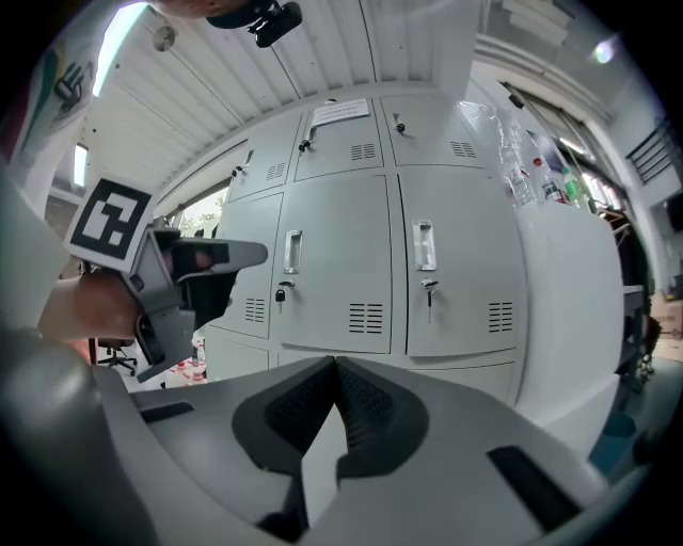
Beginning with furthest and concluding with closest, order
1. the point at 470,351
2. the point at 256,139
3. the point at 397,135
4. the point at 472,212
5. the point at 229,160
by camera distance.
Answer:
1. the point at 229,160
2. the point at 256,139
3. the point at 397,135
4. the point at 472,212
5. the point at 470,351

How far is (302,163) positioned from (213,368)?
0.73 m

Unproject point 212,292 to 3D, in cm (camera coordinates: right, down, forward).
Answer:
(-13.1, 1.6, 14.6)

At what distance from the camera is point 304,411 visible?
71 mm

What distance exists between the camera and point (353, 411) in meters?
0.08

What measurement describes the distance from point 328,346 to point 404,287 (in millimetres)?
202

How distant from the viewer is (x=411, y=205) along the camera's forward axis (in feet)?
1.08

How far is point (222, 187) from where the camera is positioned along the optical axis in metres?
1.75

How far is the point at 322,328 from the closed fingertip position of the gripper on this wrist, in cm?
24.2

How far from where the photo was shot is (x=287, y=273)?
0.38 meters

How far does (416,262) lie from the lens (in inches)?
12.02

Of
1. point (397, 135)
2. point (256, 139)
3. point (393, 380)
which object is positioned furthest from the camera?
point (256, 139)

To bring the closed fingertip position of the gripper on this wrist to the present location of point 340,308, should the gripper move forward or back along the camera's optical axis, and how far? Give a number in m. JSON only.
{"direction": "forward", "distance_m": 0.230}

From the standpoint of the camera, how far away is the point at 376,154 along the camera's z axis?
1.227 feet

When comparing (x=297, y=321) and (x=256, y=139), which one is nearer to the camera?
(x=297, y=321)

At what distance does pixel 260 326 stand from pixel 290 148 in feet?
1.93

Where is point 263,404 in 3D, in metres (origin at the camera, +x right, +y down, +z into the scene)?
(-0.029, 0.050, 0.050)

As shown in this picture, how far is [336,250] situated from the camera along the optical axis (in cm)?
35.9

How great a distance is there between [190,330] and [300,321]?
0.26 meters

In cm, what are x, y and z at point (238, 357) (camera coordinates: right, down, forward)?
(-28.1, 22.9, 39.2)

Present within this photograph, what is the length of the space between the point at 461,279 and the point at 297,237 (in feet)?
1.26

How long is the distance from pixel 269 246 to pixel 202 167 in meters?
2.36

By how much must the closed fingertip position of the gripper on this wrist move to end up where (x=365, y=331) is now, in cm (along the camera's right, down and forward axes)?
(6.5, 5.5, 20.9)

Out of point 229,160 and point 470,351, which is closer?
point 470,351

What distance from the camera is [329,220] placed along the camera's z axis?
1.236 feet

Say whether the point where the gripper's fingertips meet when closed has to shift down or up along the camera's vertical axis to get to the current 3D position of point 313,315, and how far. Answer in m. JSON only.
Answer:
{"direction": "down", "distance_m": 0.030}

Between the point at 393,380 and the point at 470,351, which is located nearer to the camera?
the point at 393,380
